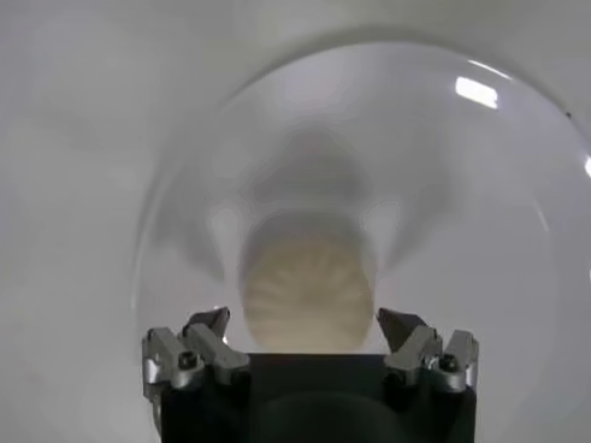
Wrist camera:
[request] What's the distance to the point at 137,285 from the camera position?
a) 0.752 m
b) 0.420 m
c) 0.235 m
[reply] c
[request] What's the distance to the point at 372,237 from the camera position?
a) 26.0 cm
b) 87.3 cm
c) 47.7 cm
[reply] a
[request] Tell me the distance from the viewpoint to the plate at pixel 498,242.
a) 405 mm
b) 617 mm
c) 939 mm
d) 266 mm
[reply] d
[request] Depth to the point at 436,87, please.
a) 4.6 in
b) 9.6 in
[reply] b
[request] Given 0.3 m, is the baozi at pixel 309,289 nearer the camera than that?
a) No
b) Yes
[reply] b
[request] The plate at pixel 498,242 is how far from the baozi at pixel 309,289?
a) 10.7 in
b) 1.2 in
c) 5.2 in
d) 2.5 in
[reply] c
